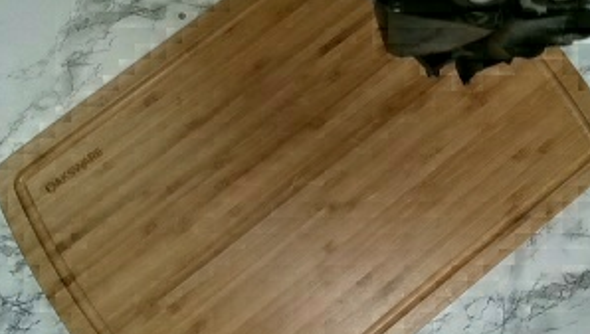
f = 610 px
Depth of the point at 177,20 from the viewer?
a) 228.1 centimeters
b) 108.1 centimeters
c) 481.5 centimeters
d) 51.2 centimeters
d) 51.2 centimeters
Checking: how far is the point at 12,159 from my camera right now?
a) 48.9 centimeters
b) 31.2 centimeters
a) 48.9 centimeters
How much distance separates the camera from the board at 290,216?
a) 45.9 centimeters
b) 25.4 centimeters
a) 45.9 centimeters
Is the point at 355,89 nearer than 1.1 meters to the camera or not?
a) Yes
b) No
a) Yes
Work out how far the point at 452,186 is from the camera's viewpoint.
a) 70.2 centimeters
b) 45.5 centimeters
b) 45.5 centimeters
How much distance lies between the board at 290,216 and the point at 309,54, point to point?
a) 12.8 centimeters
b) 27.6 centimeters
a) 12.8 centimeters
